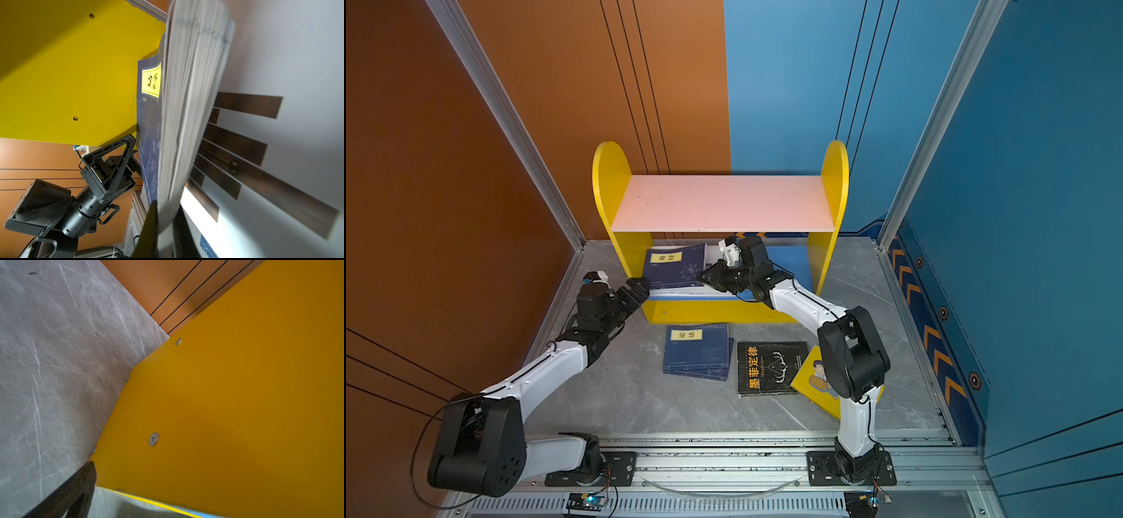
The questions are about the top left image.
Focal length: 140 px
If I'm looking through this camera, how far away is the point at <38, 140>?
About 0.182 metres.
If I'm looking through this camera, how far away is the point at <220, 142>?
About 0.109 metres.
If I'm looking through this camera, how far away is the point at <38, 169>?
About 0.506 metres.
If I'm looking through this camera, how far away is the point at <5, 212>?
About 0.491 metres.
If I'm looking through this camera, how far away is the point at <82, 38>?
About 0.179 metres.
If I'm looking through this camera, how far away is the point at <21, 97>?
About 0.164 metres.
